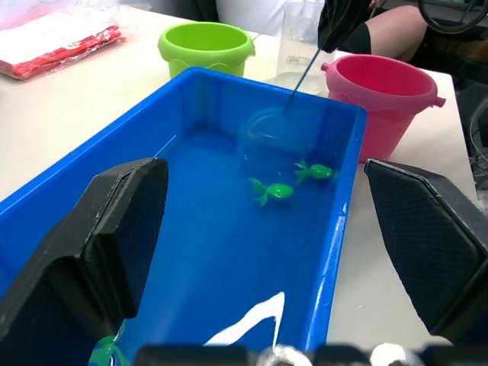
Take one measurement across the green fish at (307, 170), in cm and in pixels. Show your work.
Actual span ≈ 3.1 cm
Edge pixels: (295, 173), (326, 166)
Apparent span = √((326 − 295)² + (173 − 166)²) = 32 px
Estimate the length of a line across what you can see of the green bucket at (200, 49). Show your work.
Actual span ≈ 10.2 cm
Edge pixels: (159, 50), (254, 48)
Apparent span = √((254 − 159)² + (50 − 48)²) = 95 px
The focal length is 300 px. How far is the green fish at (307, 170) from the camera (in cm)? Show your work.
Distance = focal length × actual span ÷ apparent span = 300 × 3.1 ÷ 32 = 29.1 cm
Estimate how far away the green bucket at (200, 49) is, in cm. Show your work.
Distance = focal length × actual span ÷ apparent span = 300 × 10.2 ÷ 95 = 32.2 cm
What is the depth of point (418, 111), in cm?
27.2
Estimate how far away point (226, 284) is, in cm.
20.5
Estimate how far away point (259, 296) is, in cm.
20.1
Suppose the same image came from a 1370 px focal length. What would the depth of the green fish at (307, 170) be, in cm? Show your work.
Distance = focal length × actual span ÷ apparent span = 1370 × 3.1 ÷ 32 = 132.7 cm
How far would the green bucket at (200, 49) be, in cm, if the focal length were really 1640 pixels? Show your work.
Distance = focal length × actual span ÷ apparent span = 1640 × 10.2 ÷ 95 = 176.1 cm
